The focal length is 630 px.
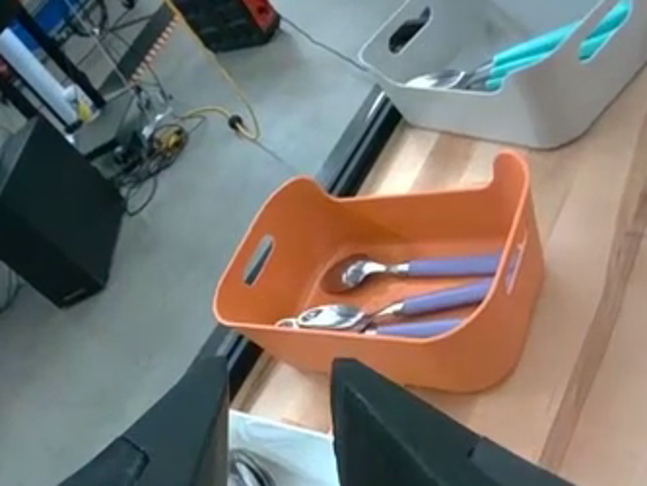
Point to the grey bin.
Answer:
(510,35)

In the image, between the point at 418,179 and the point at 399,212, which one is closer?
the point at 399,212

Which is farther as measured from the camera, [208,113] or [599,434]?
[208,113]

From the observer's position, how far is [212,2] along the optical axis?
3152 millimetres

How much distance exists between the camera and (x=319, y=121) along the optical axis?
248.4 centimetres

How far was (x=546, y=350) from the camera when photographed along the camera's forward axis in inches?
15.47

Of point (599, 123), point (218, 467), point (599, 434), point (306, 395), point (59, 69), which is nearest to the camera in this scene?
point (218, 467)

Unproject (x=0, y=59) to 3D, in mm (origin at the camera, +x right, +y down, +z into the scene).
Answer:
(-1693, -973, 3130)

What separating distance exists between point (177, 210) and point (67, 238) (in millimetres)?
468

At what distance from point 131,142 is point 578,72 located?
2.921 metres

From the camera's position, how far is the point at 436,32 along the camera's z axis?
60.8 cm

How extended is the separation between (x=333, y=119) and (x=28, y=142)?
1195 mm

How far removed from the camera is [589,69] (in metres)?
0.467

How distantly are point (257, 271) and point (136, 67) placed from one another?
146.62 inches

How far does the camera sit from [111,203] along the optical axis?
106.76 inches

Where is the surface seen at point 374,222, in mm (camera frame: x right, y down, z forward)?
(36, -15, 499)

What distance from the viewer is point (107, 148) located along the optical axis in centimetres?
313.2

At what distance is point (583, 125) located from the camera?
1.600 feet
